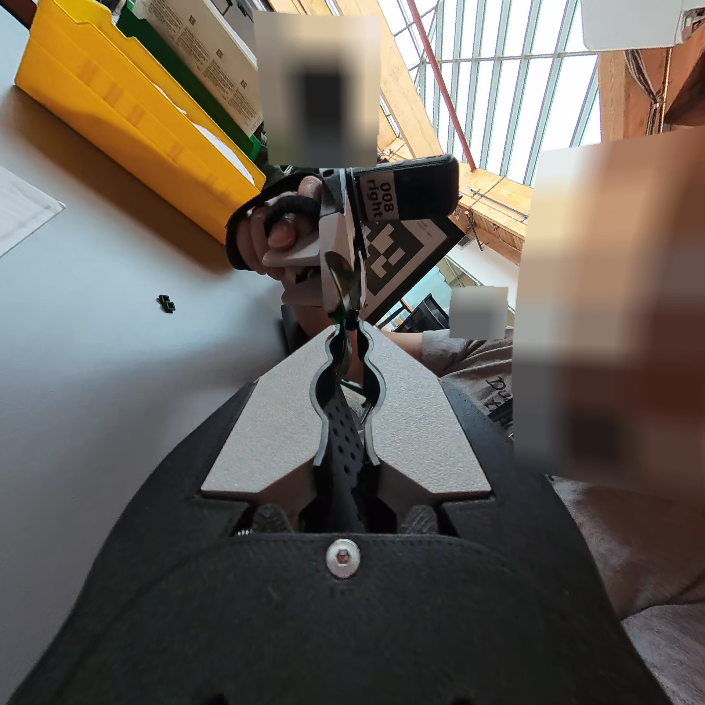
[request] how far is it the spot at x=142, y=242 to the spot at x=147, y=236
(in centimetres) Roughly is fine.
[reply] approx 2cm
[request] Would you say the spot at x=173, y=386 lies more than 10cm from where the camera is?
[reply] yes
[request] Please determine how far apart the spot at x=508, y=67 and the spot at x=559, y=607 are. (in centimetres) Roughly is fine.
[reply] The distance is about 729cm.
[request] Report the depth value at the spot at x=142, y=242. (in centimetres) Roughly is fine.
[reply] About 31cm.
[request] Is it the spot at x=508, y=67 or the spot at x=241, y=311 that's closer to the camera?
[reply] I'd say the spot at x=241, y=311.
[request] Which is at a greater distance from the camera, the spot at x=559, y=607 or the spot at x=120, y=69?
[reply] Farther: the spot at x=120, y=69
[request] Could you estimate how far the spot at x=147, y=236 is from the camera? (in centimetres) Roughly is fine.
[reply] Depth: 32cm.
